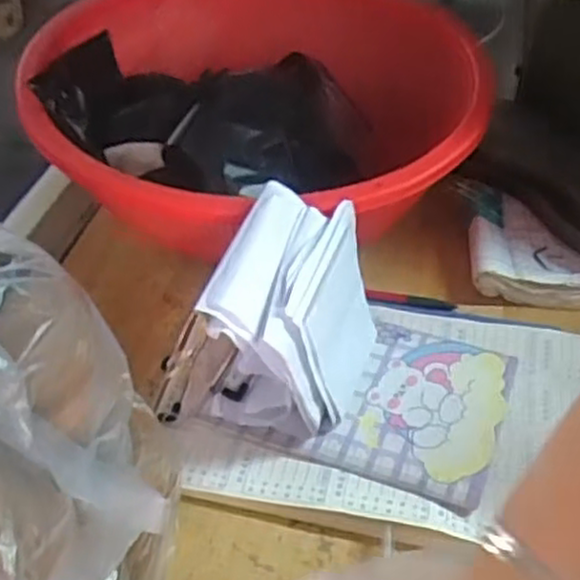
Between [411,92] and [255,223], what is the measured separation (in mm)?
439

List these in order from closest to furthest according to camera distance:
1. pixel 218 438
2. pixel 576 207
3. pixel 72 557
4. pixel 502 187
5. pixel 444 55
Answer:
pixel 72 557 → pixel 218 438 → pixel 576 207 → pixel 502 187 → pixel 444 55

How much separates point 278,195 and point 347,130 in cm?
21.3

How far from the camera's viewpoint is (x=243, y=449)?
533 millimetres

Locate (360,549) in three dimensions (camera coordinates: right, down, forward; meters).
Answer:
(0.047, 0.176, 0.494)

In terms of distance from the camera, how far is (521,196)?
0.714 metres

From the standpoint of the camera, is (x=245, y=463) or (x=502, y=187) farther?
(x=502, y=187)

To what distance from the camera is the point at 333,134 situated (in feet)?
2.231

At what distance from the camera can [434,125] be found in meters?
0.893

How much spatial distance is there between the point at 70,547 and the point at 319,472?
209mm

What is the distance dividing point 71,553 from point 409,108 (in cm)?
67.3

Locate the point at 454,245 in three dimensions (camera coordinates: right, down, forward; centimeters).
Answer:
(15.6, -4.2, 69.5)

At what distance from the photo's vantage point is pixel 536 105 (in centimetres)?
75.4

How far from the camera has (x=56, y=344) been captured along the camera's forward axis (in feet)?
1.120

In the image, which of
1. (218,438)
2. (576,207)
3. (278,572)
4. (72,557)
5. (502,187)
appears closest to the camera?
(72,557)

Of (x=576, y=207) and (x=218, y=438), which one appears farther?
(x=576, y=207)

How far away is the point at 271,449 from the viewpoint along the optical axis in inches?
20.88

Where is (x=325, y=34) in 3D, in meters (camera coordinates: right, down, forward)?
(0.040, -0.279, 0.818)

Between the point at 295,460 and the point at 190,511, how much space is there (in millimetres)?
80

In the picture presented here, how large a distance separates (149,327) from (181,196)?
0.472 feet

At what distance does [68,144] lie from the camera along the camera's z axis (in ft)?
1.879

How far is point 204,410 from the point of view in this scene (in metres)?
0.561

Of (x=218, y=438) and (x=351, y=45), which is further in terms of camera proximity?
(x=351, y=45)
